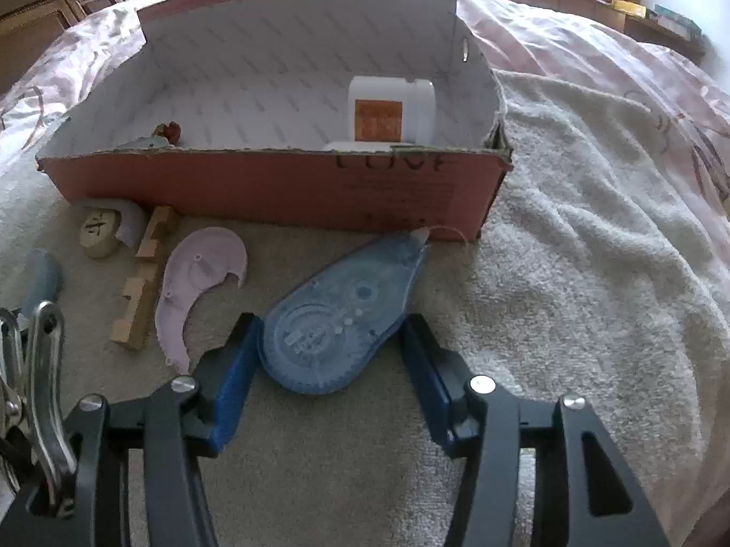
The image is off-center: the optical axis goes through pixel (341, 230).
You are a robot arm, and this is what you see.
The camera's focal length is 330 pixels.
Relative to the camera, what is the 3D location of the blue correction-tape dispenser? Give three values in centimeters along the axes x forward, y left, z up. (10.8, -0.5, -2.8)
Hey, could you tell me where the bottle sits relative to the gripper camera? Give me x, y, z in centimeters, with the axes defined as x forward, y left, z up. (14.8, -3.0, 6.1)
